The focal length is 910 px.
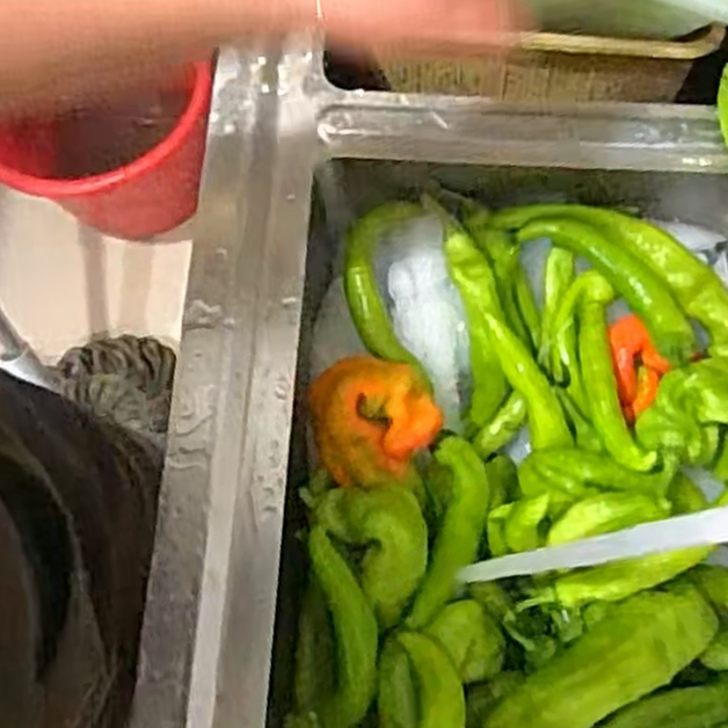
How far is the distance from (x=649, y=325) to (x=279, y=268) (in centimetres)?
24.5

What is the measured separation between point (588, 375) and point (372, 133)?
0.217 m

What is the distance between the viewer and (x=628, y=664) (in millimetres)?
550

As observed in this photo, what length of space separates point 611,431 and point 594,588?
0.098 metres

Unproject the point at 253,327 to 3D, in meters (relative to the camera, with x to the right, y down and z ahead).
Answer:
(-0.066, -0.024, 0.568)

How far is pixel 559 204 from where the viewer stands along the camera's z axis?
2.056ft

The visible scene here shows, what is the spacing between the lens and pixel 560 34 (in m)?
0.621

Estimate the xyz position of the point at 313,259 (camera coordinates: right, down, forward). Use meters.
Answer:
(-0.038, -0.083, 0.711)

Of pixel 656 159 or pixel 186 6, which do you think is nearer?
pixel 186 6

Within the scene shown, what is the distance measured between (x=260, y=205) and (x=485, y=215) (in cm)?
16.2

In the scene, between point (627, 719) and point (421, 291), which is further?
point (421, 291)

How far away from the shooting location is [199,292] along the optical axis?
57.2cm

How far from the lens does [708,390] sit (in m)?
0.564

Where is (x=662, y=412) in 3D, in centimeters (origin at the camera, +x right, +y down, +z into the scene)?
(19.2, 3.1, 57.2)

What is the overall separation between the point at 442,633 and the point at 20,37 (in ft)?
1.290

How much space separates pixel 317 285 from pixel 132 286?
0.756 m

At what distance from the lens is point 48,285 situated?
53.67 inches

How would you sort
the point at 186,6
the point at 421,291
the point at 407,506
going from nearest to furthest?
the point at 186,6, the point at 407,506, the point at 421,291

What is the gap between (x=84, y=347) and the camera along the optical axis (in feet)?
4.451

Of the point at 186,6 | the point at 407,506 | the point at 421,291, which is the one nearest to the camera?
the point at 186,6

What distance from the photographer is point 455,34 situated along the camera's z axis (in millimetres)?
623

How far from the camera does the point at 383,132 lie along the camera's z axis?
0.589 metres
